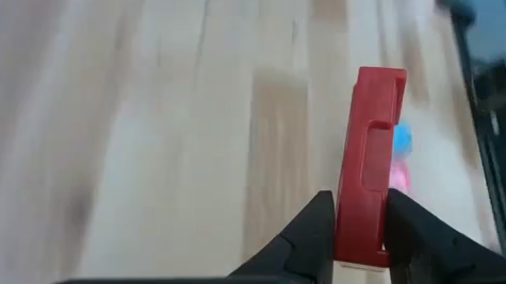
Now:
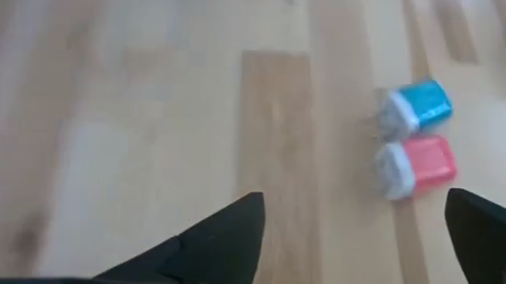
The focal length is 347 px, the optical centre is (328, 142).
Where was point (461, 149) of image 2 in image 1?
[413, 170]
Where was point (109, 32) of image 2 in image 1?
[145, 40]
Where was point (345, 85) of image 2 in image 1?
[333, 111]
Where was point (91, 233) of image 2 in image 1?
[133, 211]
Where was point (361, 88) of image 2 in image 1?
[345, 115]
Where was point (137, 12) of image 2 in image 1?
[169, 25]
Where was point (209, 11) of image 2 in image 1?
[229, 33]
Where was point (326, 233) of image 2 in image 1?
hidden
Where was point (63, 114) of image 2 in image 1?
[106, 108]
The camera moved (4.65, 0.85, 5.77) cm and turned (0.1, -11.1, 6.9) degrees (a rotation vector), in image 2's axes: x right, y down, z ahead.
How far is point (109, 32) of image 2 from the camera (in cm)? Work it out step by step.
Match in image 1: (145, 40)
Lens distortion: small
Without the rotation = (145, 40) rotated by (-0.1, 11.1, -6.9) degrees = (214, 66)
Parallax in x = 214 - 109 = 105 px
Pixels from centre = 214 - 328 = -114 px
Depth = (focal length * move right - pixels from centre * move ahead) / parallax = (347 * 4.65 - (-114) * 5.77) / 105 = (1613.55 - (-657.78)) / 105 = 2271.33 / 105 = 21.6 cm
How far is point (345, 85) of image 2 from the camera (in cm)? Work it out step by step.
Match in image 1: (333, 111)
Lens distortion: small
Without the rotation = (333, 111) rotated by (-0.1, 11.1, -6.9) degrees = (397, 106)
Parallax in x = 397 - 345 = 52 px
Pixels from centre = 397 - 328 = 69 px
Depth = (focal length * move right - pixels from centre * move ahead) / parallax = (347 * 4.65 - 69 * 5.77) / 52 = (1613.55 - 398.13) / 52 = 1215.42 / 52 = 23.4 cm
